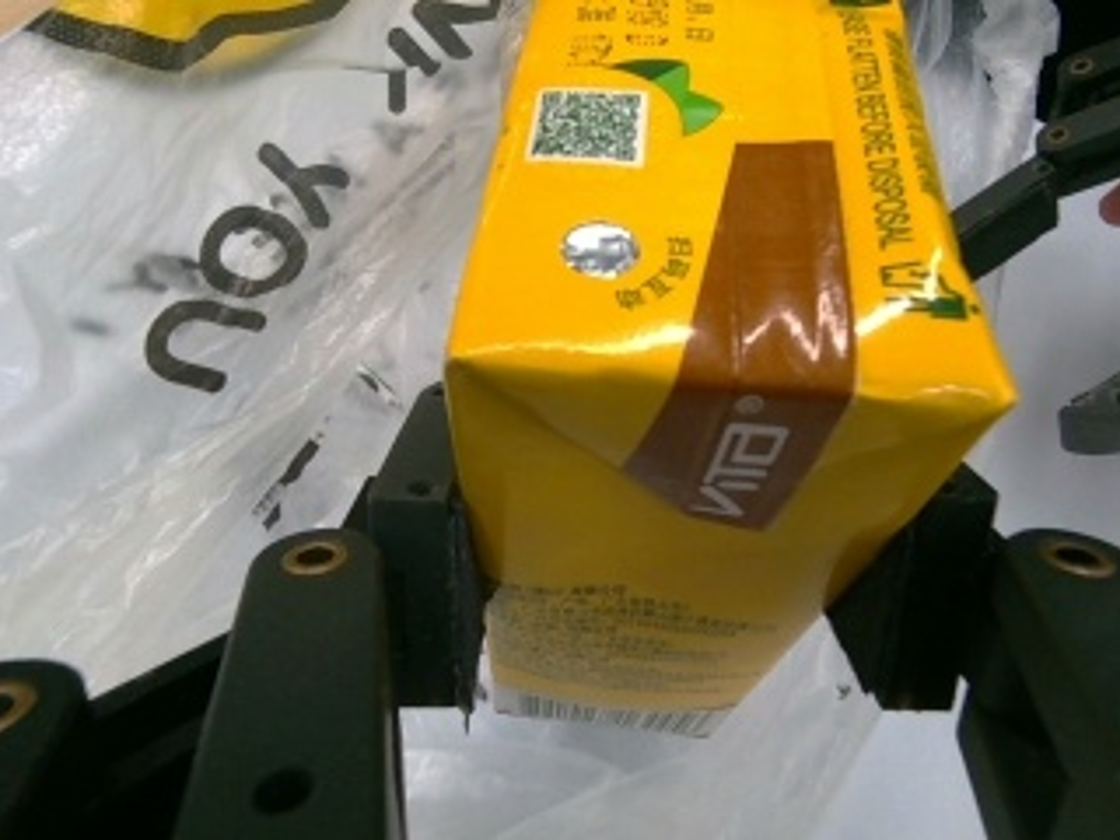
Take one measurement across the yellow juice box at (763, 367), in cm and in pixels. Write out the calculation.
True span: about 4.4 cm
Edge pixels: (449, 367), (1002, 367)
Span in pixels = 1002 - 449 = 553 px
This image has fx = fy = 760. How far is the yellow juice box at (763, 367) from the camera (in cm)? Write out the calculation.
Depth = focal length * true span / span in pixels = 760 * 4.4 / 553 = 6.0 cm
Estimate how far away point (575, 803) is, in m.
0.182
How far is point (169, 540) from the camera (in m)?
0.182
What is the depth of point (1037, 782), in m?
0.066
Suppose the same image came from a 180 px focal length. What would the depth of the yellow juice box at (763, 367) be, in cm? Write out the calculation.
Depth = focal length * true span / span in pixels = 180 * 4.4 / 553 = 1.4 cm
